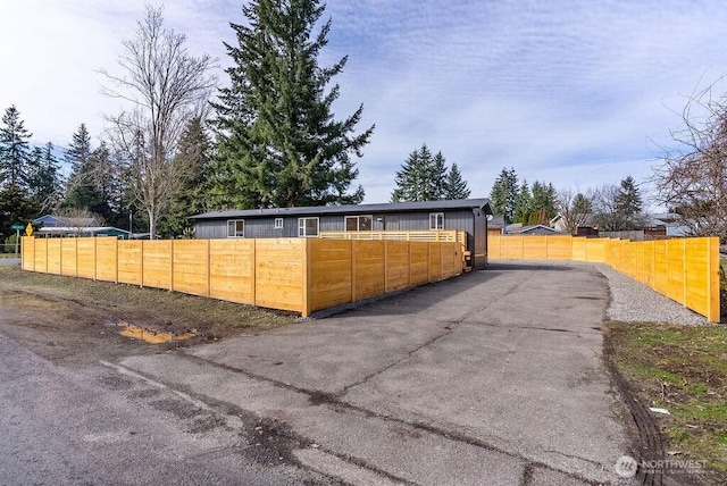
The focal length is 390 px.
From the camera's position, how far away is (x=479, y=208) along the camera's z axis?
1983 cm

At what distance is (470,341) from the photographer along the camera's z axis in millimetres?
6277

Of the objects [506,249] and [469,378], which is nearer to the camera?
[469,378]

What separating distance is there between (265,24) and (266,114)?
21.8ft

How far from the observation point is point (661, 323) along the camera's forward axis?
760 cm

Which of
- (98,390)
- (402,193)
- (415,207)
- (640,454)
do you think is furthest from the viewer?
(402,193)

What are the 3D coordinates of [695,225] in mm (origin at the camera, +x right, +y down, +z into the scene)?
(7026, -372, 8273)

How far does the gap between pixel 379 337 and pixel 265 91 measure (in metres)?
27.1

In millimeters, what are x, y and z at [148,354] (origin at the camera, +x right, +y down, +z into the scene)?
(-3107, 1615, 5648)

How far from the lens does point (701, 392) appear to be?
4.04 m

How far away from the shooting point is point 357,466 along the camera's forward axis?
2.75m

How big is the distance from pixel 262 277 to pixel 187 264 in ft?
10.7

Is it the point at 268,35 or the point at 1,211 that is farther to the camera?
the point at 1,211

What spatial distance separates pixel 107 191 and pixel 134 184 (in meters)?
36.9

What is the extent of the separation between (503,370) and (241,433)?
3172 mm

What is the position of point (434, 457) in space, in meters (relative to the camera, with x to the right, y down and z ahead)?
(0.52, 1.56, 2.85)

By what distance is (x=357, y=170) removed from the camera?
99.5 feet

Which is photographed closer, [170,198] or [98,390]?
[98,390]

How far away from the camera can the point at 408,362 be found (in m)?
5.18

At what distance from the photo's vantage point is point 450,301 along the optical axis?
1030 centimetres

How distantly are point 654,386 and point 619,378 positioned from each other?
352mm

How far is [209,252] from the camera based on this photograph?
10156 millimetres

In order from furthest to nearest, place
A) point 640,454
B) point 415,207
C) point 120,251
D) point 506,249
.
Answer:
point 506,249, point 415,207, point 120,251, point 640,454
